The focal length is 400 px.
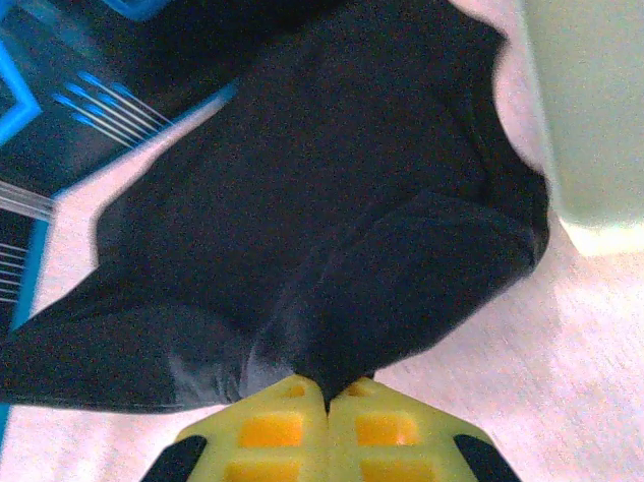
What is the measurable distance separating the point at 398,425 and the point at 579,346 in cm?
25.9

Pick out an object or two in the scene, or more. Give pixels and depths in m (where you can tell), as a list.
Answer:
- basket [592, 107]: 0.305 m
- t-shirt [332, 200]

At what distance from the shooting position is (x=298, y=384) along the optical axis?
0.082 meters

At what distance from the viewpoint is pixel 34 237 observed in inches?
33.28

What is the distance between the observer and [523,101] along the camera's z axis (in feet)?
1.122

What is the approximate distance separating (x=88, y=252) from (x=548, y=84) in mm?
707

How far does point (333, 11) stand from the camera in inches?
20.53

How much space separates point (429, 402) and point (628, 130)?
0.824ft

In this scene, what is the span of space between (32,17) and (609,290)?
0.683 m

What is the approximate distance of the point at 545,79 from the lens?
33.2cm

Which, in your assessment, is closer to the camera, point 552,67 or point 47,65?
point 552,67

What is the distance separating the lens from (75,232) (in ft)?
2.409

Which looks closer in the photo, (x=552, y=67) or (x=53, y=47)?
(x=552, y=67)

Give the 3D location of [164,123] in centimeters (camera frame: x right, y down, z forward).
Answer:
(-27.3, -20.3, 68.7)

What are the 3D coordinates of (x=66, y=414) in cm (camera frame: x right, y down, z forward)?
(-37.3, 25.4, 57.5)

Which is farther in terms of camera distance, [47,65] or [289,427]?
[47,65]

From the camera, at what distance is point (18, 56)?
0.546 m

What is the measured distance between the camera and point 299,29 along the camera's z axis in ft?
1.783
